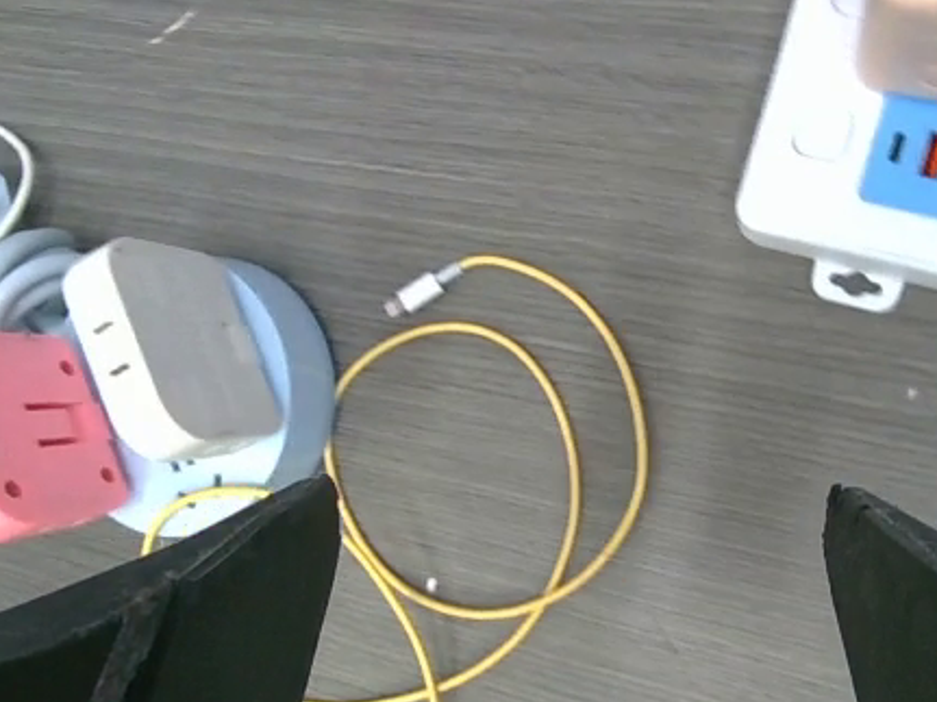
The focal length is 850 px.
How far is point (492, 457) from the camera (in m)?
0.29
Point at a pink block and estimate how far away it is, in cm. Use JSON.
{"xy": [14, 437], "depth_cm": 25.6}
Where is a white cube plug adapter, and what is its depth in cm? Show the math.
Position in the image: (164, 333)
Edge pixels: (128, 240), (209, 455)
Size in pixels = sqrt((209 - 128)^2 + (455 - 240)^2) = 230 px
Physical size: about 6.6 cm
Depth = focal length * physical size / size in pixels = 850 * 6.6 / 230 = 24.4 cm
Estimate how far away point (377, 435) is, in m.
0.31
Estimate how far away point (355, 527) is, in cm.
30.5
